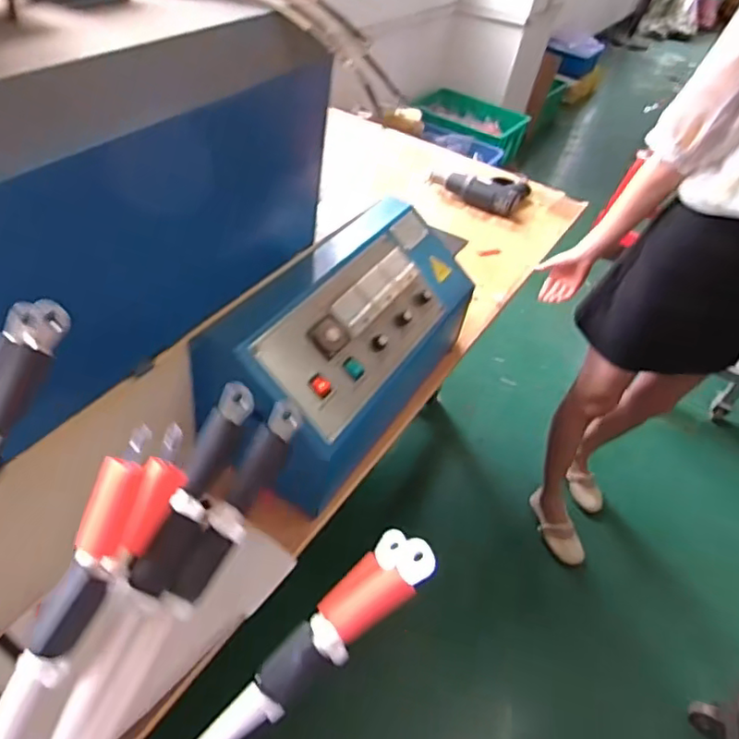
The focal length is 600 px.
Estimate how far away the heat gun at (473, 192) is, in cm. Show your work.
Edge pixels: (429, 176), (529, 194)
Actual span ~ 28.7 cm
Apparent span = sqrt((529 - 429)**2 + (194 - 176)**2) = 102 px
Distance from the camera = focal length * actual span / apparent span = 600 * 28.7 / 102 = 168.8 cm
